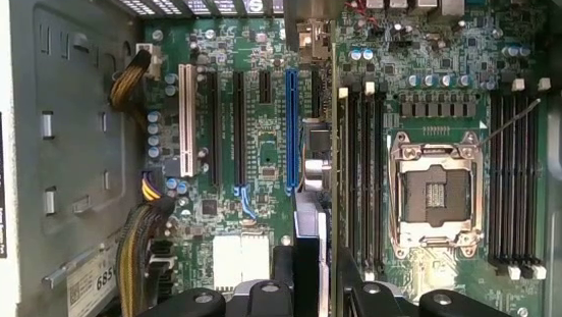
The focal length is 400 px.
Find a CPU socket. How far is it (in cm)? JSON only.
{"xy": [436, 177], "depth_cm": 32.1}
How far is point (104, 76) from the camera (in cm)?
26.3
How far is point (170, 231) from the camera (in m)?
0.321
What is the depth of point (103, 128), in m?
0.260
